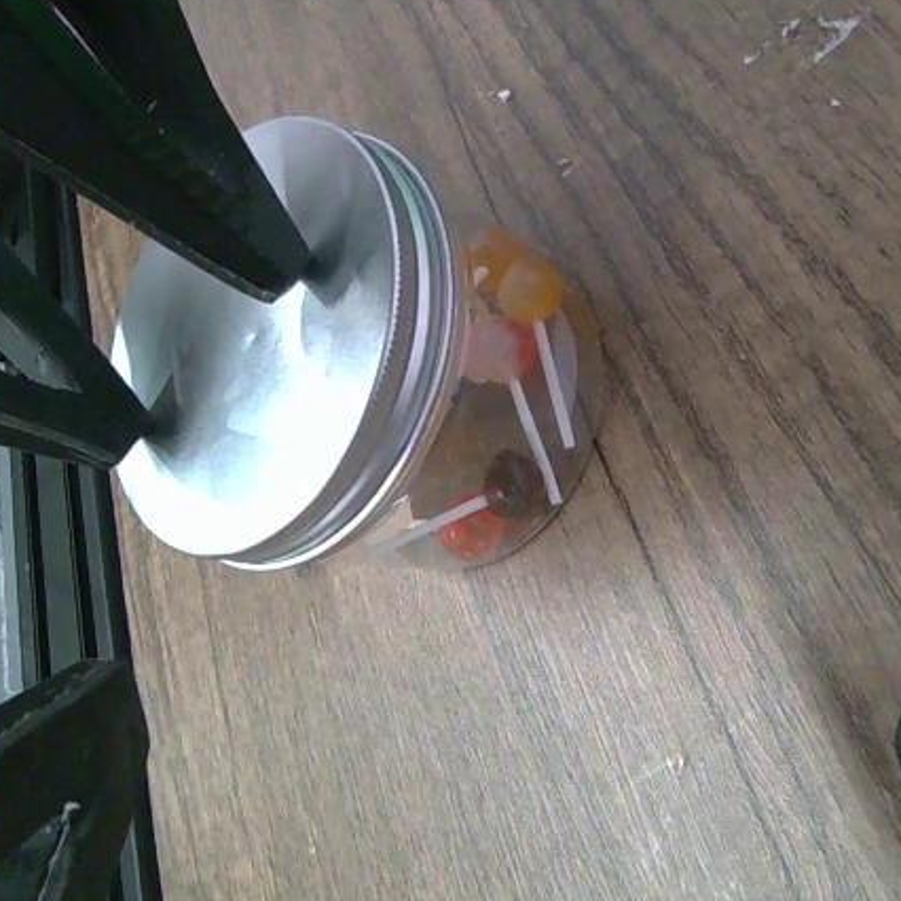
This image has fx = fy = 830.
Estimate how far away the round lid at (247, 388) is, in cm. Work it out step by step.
Actual span ≈ 7.8 cm
Edges: (193, 552), (335, 126)
Span in the image = √((335 − 193)² + (552 − 126)²) = 449 px
Depth = focal length × actual span ÷ span in the image = 830 × 7.8 ÷ 449 = 14.4 cm
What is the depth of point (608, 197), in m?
0.190
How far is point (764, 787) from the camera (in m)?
0.142
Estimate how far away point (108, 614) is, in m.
0.275
